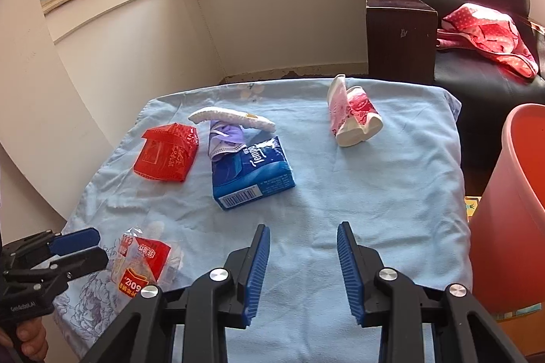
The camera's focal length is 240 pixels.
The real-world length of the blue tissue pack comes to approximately 73 millimeters.
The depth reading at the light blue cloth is 118 millimeters.
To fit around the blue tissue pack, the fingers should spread 51 millimeters.
